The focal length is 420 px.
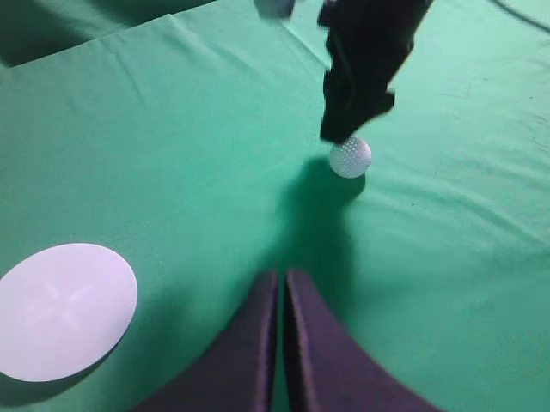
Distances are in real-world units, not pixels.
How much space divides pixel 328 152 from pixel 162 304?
8.54 inches

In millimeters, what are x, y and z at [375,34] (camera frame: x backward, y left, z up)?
(-279, -66, 103)

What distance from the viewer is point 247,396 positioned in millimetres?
63

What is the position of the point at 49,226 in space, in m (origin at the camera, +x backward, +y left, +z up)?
(-0.407, 0.215, -0.033)

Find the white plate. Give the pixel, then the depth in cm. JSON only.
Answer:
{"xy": [60, 310], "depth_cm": 34.3}

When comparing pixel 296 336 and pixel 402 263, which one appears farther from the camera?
pixel 402 263

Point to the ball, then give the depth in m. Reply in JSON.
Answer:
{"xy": [351, 156], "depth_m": 0.385}

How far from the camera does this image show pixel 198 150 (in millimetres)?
455

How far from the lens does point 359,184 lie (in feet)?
1.327

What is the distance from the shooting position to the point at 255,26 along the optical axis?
1.968ft

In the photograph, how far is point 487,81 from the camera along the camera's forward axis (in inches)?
18.86

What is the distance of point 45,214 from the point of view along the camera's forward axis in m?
0.417

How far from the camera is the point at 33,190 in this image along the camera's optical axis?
17.26 inches

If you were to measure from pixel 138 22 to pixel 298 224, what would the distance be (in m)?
0.447

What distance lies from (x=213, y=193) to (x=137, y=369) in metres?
0.168

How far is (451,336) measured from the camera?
0.310 metres

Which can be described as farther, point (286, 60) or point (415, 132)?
point (286, 60)

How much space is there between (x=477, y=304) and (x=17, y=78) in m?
0.606

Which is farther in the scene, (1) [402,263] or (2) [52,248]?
(2) [52,248]
